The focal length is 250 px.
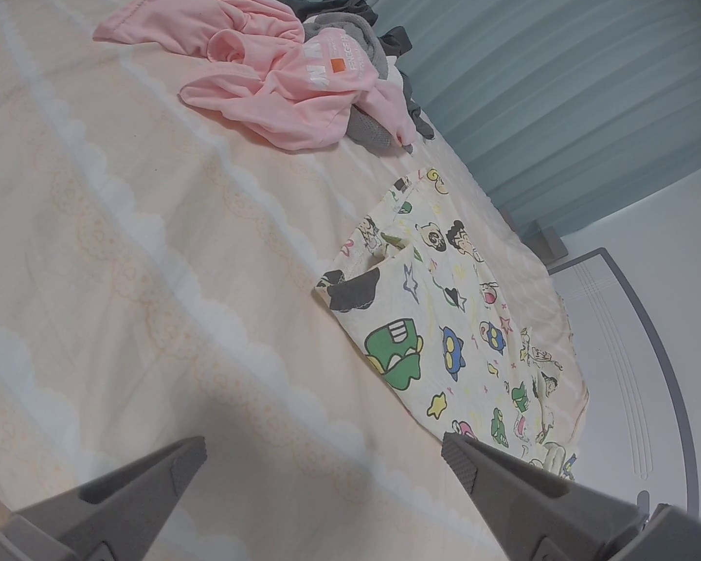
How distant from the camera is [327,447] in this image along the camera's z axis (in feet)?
0.355

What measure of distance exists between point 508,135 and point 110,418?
171.1 centimetres

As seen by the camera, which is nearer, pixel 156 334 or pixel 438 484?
pixel 156 334

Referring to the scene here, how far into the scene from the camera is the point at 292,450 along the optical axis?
0.096 meters

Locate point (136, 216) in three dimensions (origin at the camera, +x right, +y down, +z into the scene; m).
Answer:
(-0.097, -0.033, 0.092)

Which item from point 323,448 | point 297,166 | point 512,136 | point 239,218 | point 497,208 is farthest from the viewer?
point 497,208

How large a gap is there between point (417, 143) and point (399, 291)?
0.527 m

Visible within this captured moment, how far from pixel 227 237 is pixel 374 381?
0.398 feet

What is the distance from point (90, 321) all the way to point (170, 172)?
0.089 m

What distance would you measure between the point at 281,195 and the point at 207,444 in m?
0.152

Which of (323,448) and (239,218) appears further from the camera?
(239,218)

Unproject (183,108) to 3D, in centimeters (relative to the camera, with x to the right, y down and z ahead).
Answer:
(-11.3, -12.8, 13.9)

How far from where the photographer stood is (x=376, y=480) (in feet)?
0.384

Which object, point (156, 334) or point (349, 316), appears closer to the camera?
point (156, 334)

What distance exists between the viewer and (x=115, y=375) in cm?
6.2

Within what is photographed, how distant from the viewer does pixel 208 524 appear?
2.29 inches

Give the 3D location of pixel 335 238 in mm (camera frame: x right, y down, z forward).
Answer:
(-10, -30, 182)

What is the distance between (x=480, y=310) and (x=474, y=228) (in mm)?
303

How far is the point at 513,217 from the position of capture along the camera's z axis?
151.4 centimetres

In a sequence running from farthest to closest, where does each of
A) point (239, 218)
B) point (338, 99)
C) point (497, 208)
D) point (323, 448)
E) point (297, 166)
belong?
point (497, 208) → point (338, 99) → point (297, 166) → point (239, 218) → point (323, 448)

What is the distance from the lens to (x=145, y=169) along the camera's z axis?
10.3 cm

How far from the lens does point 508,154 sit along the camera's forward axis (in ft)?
4.105

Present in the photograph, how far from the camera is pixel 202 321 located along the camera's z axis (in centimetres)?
9.5
